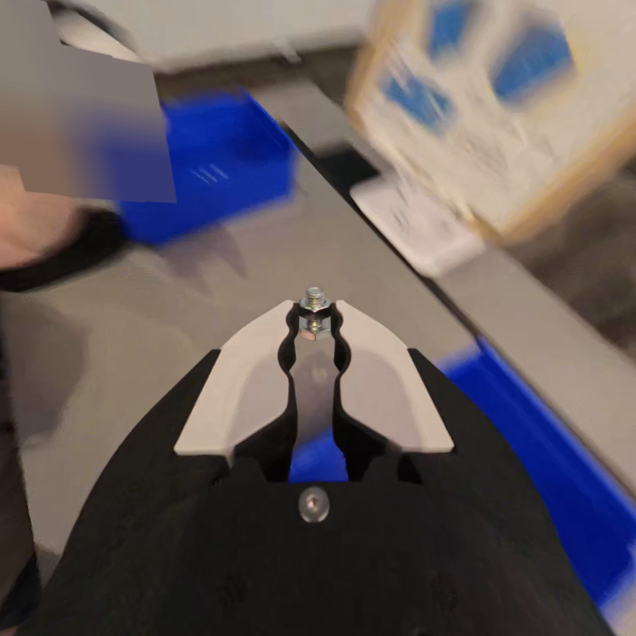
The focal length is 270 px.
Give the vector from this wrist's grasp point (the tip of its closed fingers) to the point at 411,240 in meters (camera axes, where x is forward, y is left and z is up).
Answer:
(0.343, -0.173, 0.136)

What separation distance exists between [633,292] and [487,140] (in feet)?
5.897

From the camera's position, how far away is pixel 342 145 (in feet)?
2.030

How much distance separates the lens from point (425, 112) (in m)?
0.346

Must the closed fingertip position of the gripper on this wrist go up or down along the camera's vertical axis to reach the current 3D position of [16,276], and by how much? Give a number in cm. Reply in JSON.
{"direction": "up", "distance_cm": 5.4}

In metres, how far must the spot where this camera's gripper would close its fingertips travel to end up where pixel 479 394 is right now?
0.285

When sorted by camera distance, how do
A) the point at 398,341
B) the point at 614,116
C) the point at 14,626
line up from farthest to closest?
the point at 14,626
the point at 614,116
the point at 398,341

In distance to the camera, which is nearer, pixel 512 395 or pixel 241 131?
pixel 512 395

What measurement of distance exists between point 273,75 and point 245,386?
3050mm

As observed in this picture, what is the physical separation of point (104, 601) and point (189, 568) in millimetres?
12

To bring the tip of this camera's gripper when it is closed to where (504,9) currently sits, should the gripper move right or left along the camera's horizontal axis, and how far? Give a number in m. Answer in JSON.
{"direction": "right", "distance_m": 0.189}

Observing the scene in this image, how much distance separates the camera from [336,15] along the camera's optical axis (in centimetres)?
247.3

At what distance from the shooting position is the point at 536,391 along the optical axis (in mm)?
377

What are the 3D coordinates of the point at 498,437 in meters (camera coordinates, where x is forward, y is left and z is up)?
(0.066, -0.045, -0.030)

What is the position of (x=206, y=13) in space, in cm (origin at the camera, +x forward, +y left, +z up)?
(203.6, 85.3, 232.1)

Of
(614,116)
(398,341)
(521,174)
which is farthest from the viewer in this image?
(521,174)

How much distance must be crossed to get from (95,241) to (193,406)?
0.504 m

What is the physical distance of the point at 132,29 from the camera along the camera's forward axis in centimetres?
190.0

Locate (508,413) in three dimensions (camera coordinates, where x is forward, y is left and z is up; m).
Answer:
(0.298, -0.213, -0.107)

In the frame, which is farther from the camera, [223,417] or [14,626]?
[14,626]

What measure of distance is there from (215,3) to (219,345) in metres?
2.988

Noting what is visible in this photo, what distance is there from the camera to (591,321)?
4.202 ft

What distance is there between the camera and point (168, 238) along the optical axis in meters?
0.448

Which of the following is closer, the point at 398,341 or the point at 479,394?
the point at 398,341

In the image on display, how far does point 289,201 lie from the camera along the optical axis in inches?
20.57

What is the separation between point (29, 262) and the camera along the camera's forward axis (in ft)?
1.316

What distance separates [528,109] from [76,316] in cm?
61.8
